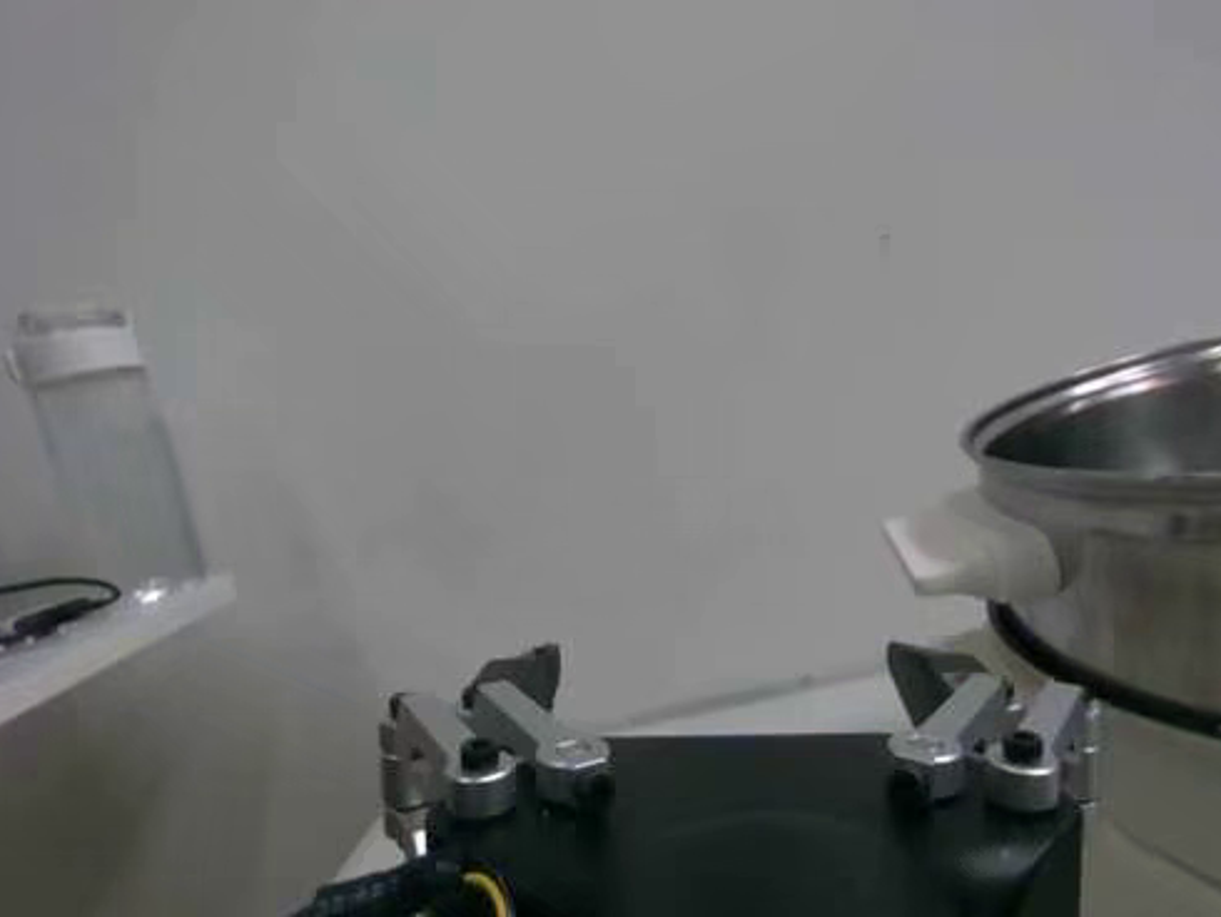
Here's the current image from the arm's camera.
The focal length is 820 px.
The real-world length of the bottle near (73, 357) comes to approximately 189 millimetres.
